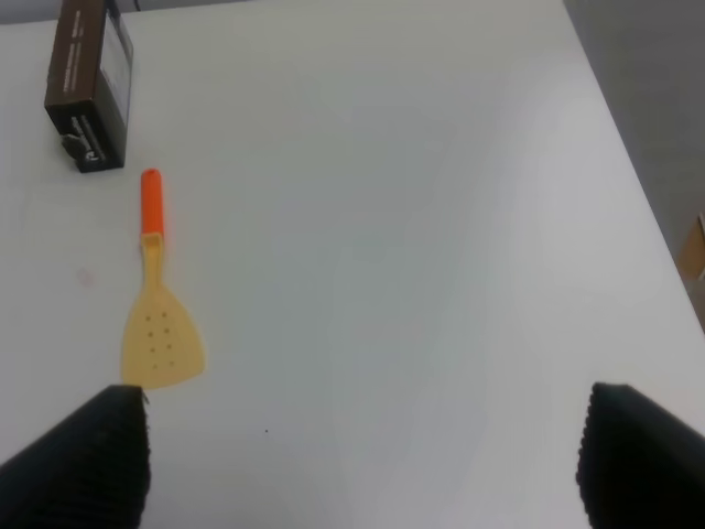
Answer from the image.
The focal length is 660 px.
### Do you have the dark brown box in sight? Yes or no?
Yes

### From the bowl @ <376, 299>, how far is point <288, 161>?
I can't tell, because I don't see any bowl.

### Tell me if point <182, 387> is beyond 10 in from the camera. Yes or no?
Yes

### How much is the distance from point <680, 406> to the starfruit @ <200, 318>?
This image doesn't seem to have a starfruit in it.

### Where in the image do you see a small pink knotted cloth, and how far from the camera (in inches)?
I don't see the small pink knotted cloth anywhere in the frame.

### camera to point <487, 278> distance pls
16.6 in

